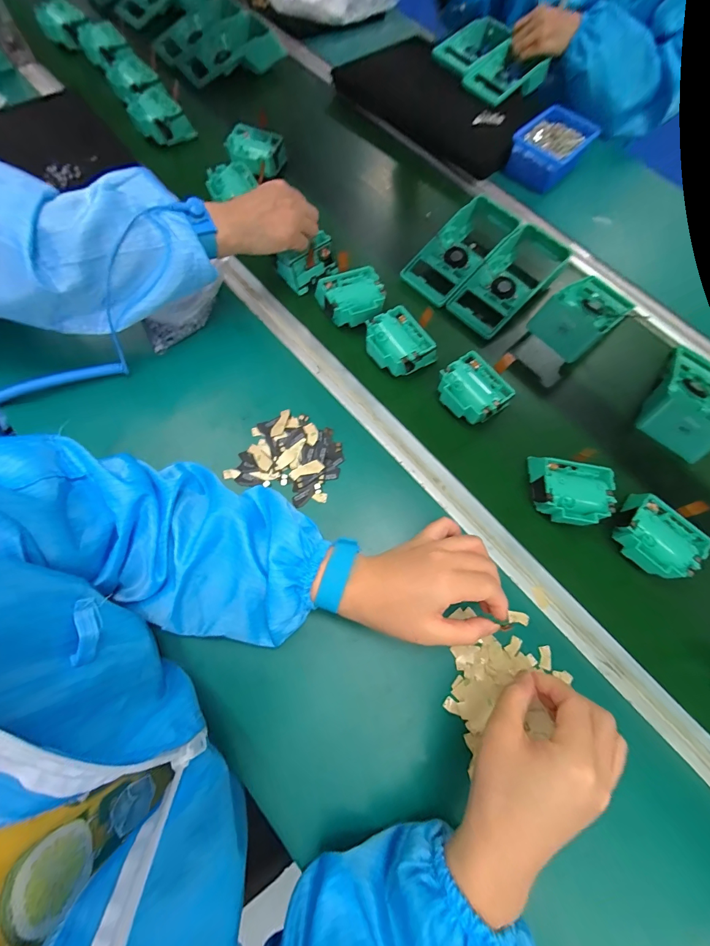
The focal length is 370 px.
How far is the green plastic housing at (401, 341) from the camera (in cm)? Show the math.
Opposite edges: (374, 317), (420, 369)
Physical span ≈ 8.7 cm
Span in the image = √((420 − 374)² + (369 − 317)²) = 69 px
Depth = focal length × physical span ÷ span in the image = 370 × 8.7 ÷ 69 = 46.7 cm
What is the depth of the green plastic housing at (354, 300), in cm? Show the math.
Opposite edges: (321, 309), (383, 284)
Physical span ≈ 8.6 cm
Span in the image = √((383 − 321)² + (309 − 284)²) = 67 px
Depth = focal length × physical span ÷ span in the image = 370 × 8.6 ÷ 67 = 47.5 cm
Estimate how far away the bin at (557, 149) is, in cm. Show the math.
Opposite edges: (574, 113), (518, 183)
Physical span ≈ 15.8 cm
Span in the image = √((574 − 518)² + (183 − 113)²) = 90 px
Depth = focal length × physical span ÷ span in the image = 370 × 15.8 ÷ 90 = 65.0 cm
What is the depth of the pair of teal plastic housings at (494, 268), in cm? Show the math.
Opposite edges: (530, 225), (448, 312)
Physical span ≈ 17.5 cm
Span in the image = √((530 − 448)² + (312 − 225)²) = 120 px
Depth = focal length × physical span ÷ span in the image = 370 × 17.5 ÷ 120 = 54.0 cm
